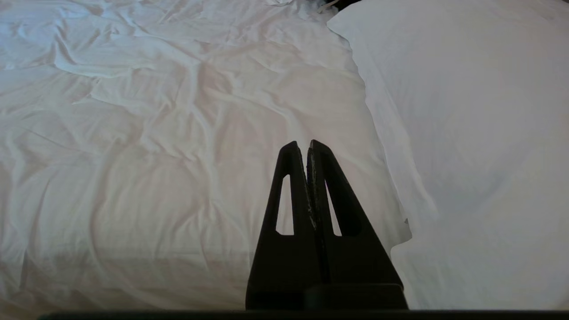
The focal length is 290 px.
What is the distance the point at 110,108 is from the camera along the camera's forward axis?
55.4cm

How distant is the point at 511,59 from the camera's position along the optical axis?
34.0 cm

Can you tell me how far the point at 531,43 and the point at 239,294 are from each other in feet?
1.579

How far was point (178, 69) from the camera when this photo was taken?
64.5 cm

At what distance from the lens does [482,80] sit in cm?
34.4

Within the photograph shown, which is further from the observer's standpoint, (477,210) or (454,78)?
(454,78)

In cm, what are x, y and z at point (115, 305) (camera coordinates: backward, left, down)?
(-38.0, 22.6, 19.1)

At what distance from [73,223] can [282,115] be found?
0.365 meters

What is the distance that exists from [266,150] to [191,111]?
17.8 cm

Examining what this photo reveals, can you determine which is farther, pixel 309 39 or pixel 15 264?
pixel 309 39

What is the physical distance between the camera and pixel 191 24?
0.817 meters

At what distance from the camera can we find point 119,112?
0.546m

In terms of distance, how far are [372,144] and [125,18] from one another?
823 mm

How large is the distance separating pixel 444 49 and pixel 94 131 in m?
0.586

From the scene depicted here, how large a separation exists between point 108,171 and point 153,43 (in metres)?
0.435

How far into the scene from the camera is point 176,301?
1.216 feet

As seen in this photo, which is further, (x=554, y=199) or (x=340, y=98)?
(x=340, y=98)

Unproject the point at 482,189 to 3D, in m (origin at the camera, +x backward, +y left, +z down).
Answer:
(-0.292, -0.203, 0.028)

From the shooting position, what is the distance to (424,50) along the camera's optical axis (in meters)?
0.427

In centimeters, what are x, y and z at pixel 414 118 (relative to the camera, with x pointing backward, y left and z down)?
(-40.4, -18.4, -6.1)

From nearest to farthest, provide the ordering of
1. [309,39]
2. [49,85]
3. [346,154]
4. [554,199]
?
[554,199] → [346,154] → [49,85] → [309,39]

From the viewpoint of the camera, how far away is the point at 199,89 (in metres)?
0.594

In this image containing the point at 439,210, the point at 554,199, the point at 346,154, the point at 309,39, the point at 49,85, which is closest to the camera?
the point at 554,199
